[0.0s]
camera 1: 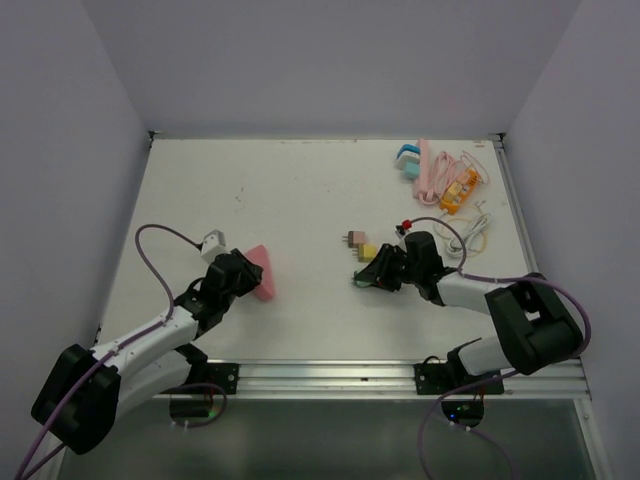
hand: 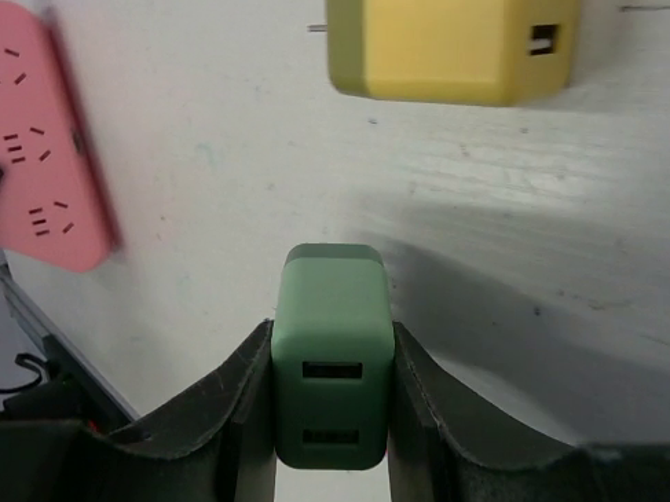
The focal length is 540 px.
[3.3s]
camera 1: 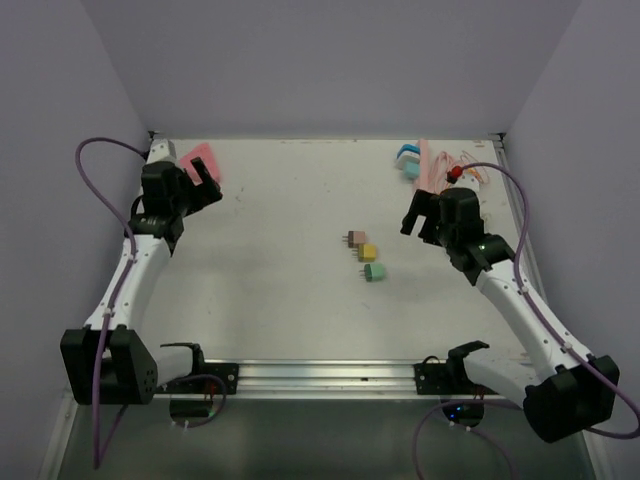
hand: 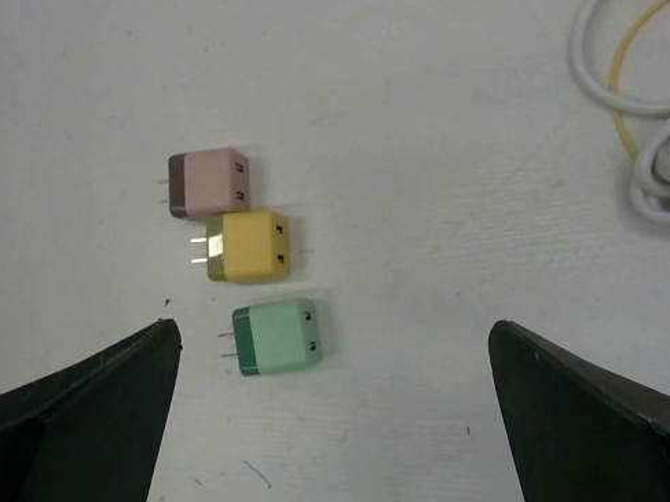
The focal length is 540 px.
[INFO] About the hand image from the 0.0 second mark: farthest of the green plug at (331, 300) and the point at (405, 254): point at (405, 254)
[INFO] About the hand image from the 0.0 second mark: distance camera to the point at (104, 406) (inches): 18
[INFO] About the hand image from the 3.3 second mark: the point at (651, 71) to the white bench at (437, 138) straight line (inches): 5
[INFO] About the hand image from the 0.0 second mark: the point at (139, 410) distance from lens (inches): 16
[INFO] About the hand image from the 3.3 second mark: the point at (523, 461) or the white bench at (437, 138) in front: point at (523, 461)
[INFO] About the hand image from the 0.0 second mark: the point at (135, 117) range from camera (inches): 10
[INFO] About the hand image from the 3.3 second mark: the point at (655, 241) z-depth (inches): 11
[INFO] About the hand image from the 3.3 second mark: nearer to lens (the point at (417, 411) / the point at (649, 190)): point at (649, 190)
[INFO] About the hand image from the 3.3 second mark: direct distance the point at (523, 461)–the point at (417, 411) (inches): 8
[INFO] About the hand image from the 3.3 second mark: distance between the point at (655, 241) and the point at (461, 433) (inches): 6
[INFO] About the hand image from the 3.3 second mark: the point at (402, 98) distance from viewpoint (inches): 13
